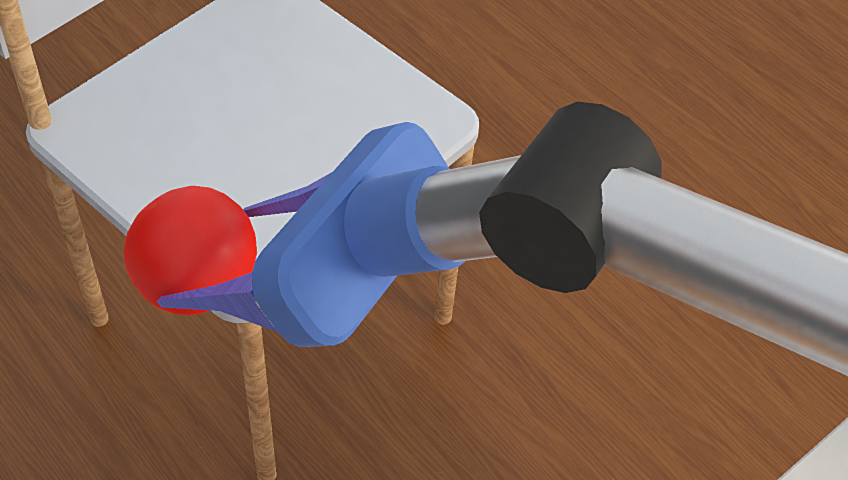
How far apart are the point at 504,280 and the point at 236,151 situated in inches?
24.31

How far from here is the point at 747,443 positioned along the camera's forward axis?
183.4 centimetres

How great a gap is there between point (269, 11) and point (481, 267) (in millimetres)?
574

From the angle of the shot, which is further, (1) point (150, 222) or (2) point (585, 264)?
(1) point (150, 222)

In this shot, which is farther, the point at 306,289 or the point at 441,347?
the point at 441,347

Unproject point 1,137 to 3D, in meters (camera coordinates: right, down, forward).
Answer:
(-0.731, -0.177, 2.110)

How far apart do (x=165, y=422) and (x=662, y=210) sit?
145.4cm

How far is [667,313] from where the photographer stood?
1.966m

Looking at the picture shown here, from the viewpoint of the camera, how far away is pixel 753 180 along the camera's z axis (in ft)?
7.027

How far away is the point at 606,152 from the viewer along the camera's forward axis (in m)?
0.477

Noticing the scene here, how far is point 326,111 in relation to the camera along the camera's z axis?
1.569 meters

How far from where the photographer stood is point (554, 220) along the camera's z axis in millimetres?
464

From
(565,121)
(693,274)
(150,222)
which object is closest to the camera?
(693,274)

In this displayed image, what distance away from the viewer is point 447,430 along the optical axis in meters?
1.820

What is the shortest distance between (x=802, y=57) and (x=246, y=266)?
1.890 m

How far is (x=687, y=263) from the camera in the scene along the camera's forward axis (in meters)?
0.450

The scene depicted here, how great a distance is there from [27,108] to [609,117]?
1.160 m

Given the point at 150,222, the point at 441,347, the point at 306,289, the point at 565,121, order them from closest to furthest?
the point at 565,121, the point at 306,289, the point at 150,222, the point at 441,347

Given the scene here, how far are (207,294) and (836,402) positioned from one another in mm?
1492

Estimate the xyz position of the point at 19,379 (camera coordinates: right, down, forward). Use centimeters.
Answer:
(-60.8, 21.0, 183.3)

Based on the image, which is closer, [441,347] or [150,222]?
[150,222]

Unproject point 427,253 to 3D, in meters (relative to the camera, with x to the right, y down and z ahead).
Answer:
(0.002, 0.006, 0.534)

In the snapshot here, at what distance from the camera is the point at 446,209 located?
0.517 m
